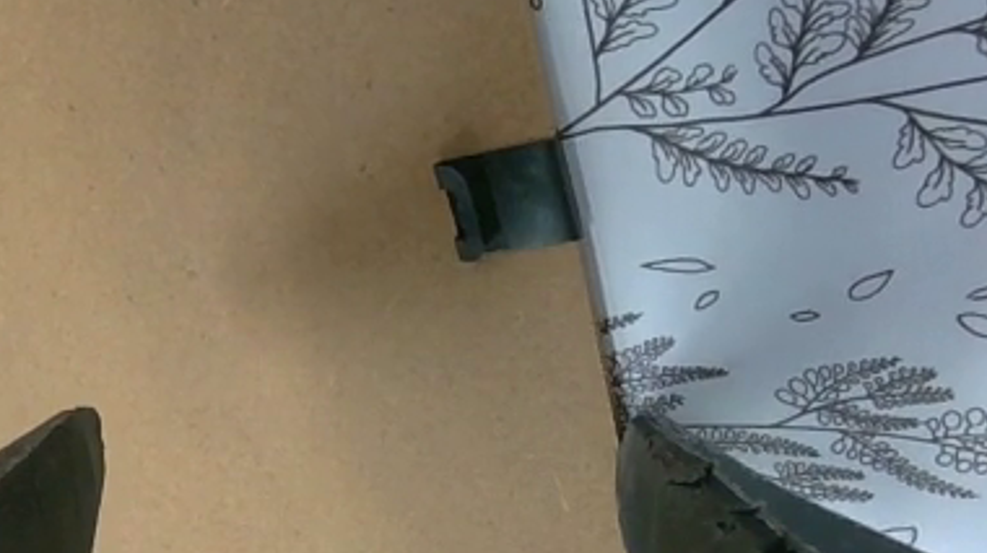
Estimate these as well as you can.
From the image, the width of the black clip at pixel [512, 201] is estimated at 0.7in.
The photo places the black clip at pixel [512, 201] at a depth of 5.7in.
